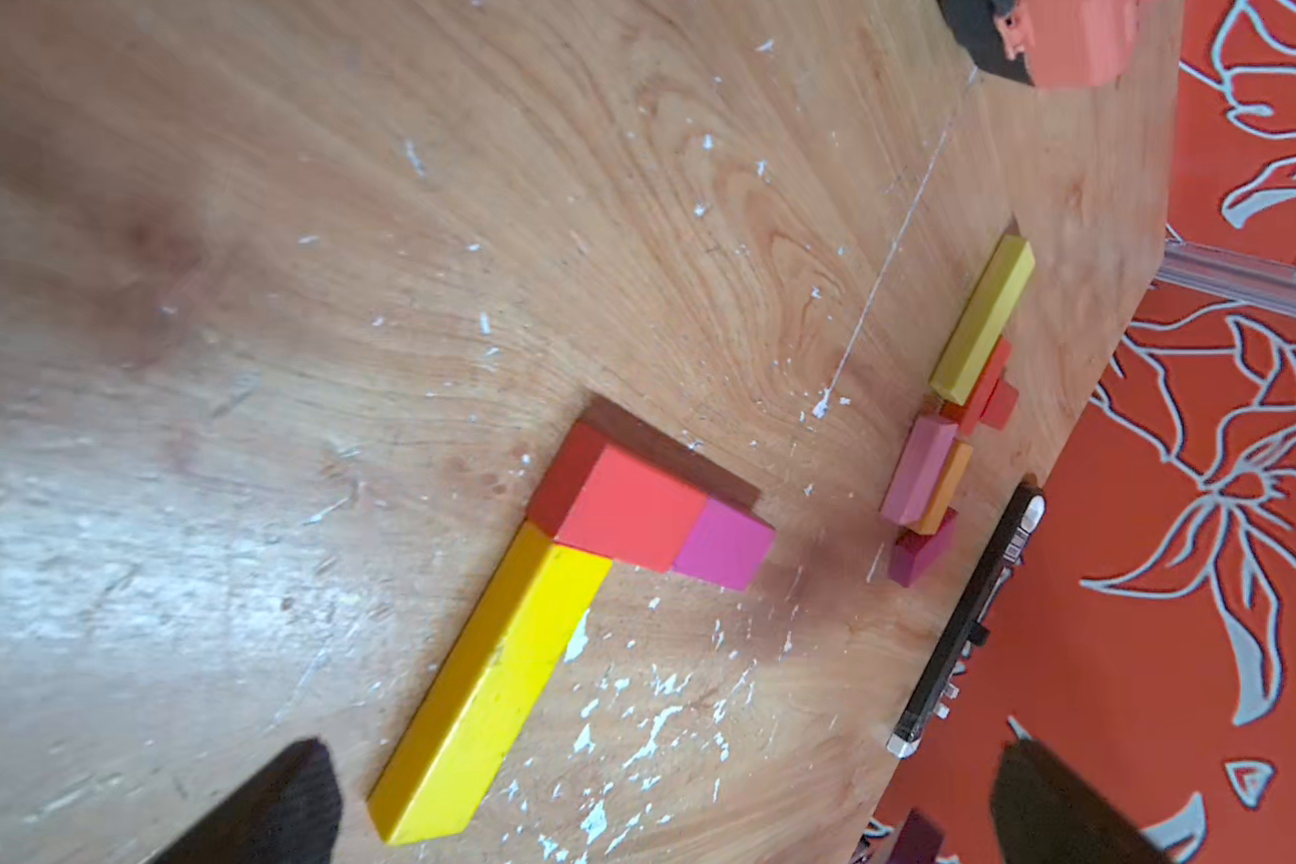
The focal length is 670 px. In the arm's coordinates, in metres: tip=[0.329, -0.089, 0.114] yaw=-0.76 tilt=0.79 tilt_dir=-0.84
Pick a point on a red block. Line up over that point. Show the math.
Red block: pixel (613, 508)
Spot straight below the gripper: (365, 471)
Error right in the picture: about 0.060 m
Error up in the picture: about -0.035 m
Picture right, in the arm's axes = (cos(yaw), sin(yaw)) = (cos(-0.76), sin(-0.76)) = (0.725, -0.689)
Picture up, in the arm's axes = (-sin(yaw), cos(yaw)) = (0.689, 0.725)
Move = error right * picture right + error up * picture up = 0.060 * (0.725, -0.689) + (-0.035) * (0.689, 0.725) = (0.019, -0.067) m
New position = tip + move = (0.329, -0.089) + (0.019, -0.067) = (0.348, -0.156) m
Length of the move = sqrt(0.019^2 + (-0.067)^2) = 0.070 m
Already lined up (within 0.02 m)? 0.070 >= 0.02, so no
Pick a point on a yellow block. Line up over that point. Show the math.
Yellow block: pixel (546, 579)
Spot straight below the gripper: (365, 471)
Error right in the picture: about 0.036 m
Error up in the picture: about -0.046 m
Picture right, in the arm's axes = (cos(yaw), sin(yaw)) = (cos(-0.76), sin(-0.76)) = (0.725, -0.689)
Picture up, in the arm's axes = (-sin(yaw), cos(yaw)) = (0.689, 0.725)
Move = error right * picture right + error up * picture up = 0.036 * (0.725, -0.689) + (-0.046) * (0.689, 0.725) = (-0.006, -0.058) m
New position = tip + move = (0.329, -0.089) + (-0.006, -0.058) = (0.323, -0.147) m
Length of the move = sqrt((-0.006)^2 + (-0.058)^2) = 0.058 m
Already lined up (within 0.02 m)? 0.058 >= 0.02, so no
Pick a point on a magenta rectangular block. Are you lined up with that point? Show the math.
Magenta rectangular block: pixel (727, 546)
Spot straight below the gripper: (365, 471)
Error right in the picture: about 0.112 m
Error up in the picture: about -0.083 m
Picture right, in the arm's axes = (cos(yaw), sin(yaw)) = (cos(-0.76), sin(-0.76)) = (0.725, -0.689)
Picture up, in the arm's axes = (-sin(yaw), cos(yaw)) = (0.689, 0.725)
Move = error right * picture right + error up * picture up = 0.112 * (0.725, -0.689) + (-0.083) * (0.689, 0.725) = (0.024, -0.137) m
New position = tip + move = (0.329, -0.089) + (0.024, -0.137) = (0.353, -0.226) m
Length of the move = sqrt(0.024^2 + (-0.137)^2) = 0.139 m
Lined up (within 0.02 m)? 0.139 >= 0.02, so no
